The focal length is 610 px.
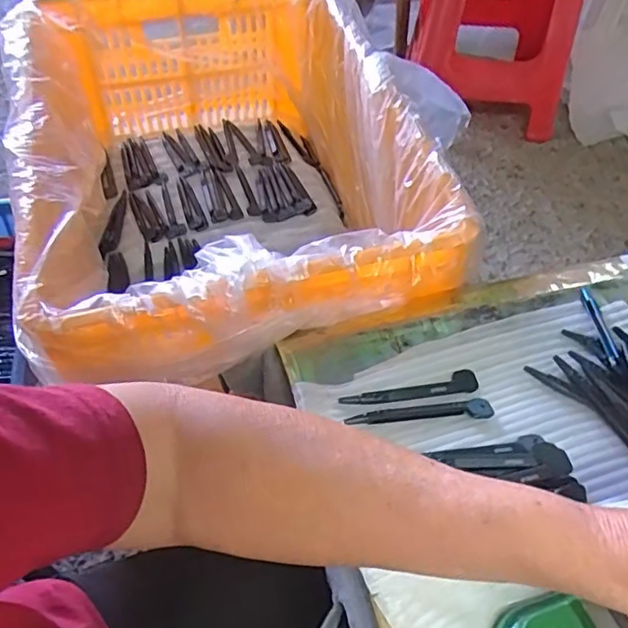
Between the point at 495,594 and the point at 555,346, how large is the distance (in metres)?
0.19

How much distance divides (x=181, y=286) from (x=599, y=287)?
0.32 metres

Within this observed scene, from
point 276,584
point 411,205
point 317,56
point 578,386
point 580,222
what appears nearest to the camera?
point 578,386

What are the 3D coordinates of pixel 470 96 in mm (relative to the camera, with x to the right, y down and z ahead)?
(346, -482, 1397)

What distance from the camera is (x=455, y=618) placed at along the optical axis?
1.040 ft

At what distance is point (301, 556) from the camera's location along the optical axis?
0.28 meters

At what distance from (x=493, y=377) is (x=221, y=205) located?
422 mm

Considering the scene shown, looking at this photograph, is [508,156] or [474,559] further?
[508,156]

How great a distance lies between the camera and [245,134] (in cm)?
81.3

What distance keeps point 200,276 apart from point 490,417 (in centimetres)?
22.0

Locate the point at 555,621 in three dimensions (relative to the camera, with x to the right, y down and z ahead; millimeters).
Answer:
(121, 154, 302)

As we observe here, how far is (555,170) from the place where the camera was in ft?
4.47

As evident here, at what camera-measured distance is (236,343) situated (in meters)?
0.44

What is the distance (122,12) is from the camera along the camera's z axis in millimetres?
699

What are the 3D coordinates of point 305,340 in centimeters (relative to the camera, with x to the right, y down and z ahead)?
(-0.6, 2.0, 44.8)

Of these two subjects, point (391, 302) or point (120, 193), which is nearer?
point (391, 302)

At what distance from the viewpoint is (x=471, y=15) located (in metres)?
1.50

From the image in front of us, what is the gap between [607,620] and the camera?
0.29 m

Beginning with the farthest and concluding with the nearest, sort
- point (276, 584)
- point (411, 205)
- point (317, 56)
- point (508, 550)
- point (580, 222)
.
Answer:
1. point (580, 222)
2. point (317, 56)
3. point (411, 205)
4. point (276, 584)
5. point (508, 550)

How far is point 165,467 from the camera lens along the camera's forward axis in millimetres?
264

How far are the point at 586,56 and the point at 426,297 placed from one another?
1311 millimetres

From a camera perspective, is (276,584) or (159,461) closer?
(159,461)
